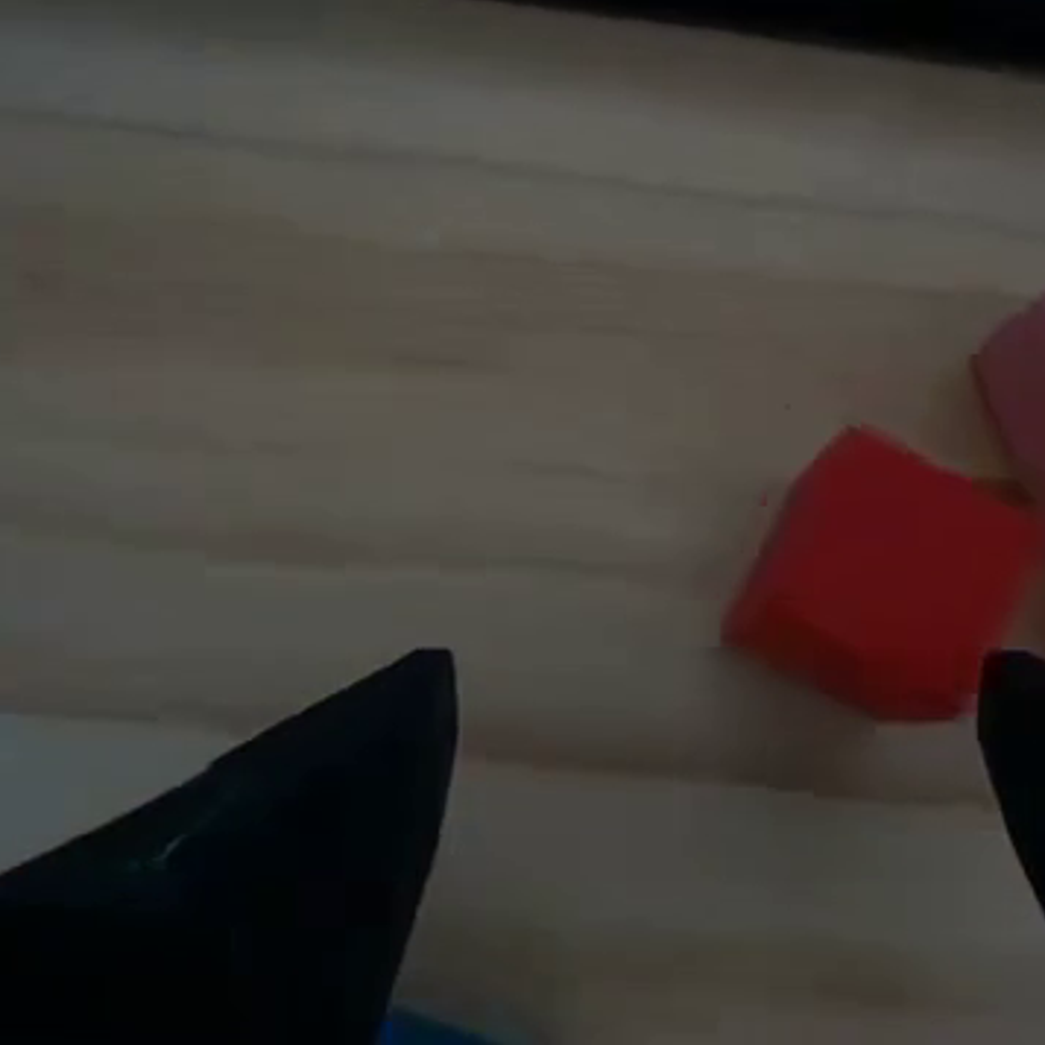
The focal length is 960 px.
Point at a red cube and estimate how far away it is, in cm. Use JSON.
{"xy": [888, 572], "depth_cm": 12.9}
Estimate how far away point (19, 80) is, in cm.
16.8
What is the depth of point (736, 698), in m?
0.152
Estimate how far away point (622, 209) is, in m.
0.170
